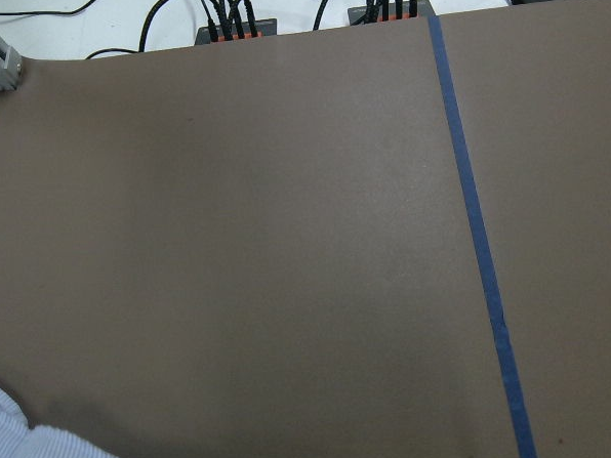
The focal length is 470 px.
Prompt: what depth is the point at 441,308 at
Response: ~32.2 cm

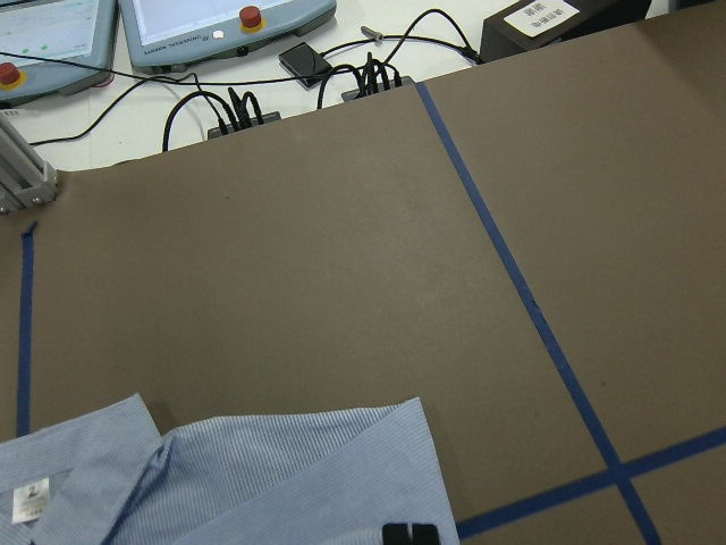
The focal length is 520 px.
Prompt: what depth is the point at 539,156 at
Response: ~48.4 cm

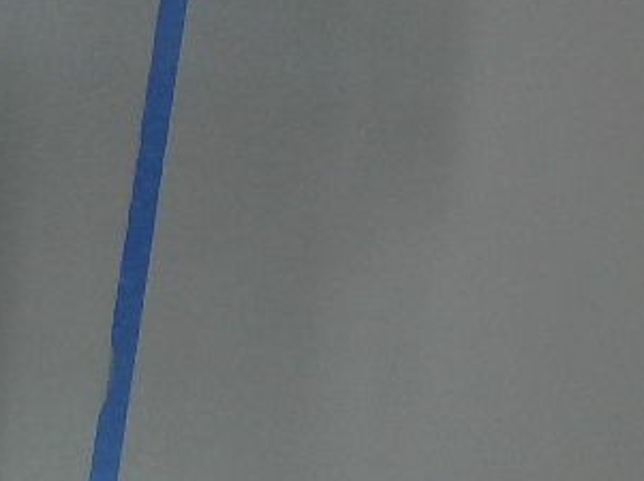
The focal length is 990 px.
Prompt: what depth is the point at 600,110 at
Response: ~38.3 cm

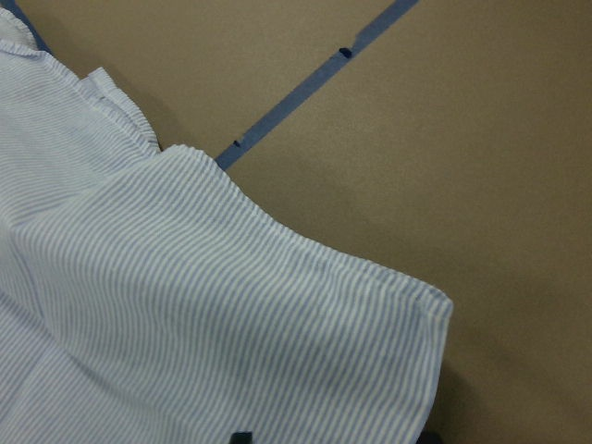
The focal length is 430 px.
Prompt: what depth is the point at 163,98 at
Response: ~24.2 cm

